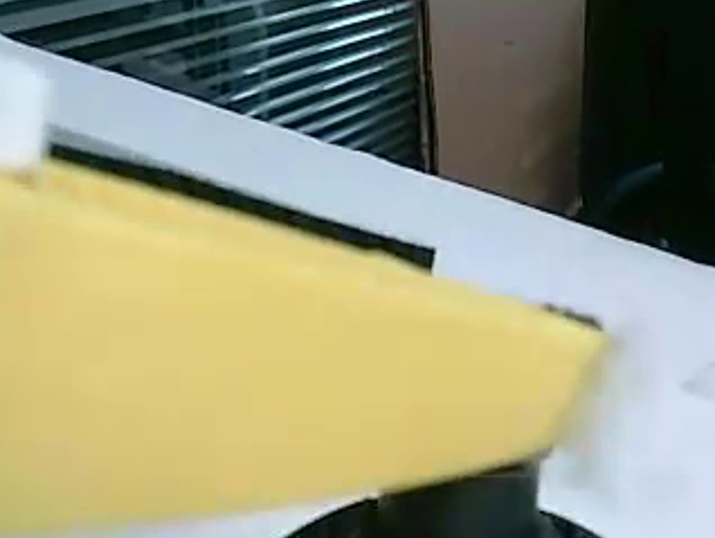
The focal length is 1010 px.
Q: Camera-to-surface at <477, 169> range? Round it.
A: about 109cm
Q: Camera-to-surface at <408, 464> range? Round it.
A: about 10cm
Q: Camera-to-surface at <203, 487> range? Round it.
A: about 9cm
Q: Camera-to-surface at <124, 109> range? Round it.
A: about 59cm
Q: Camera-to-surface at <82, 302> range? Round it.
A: about 8cm
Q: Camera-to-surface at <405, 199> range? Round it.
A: about 50cm
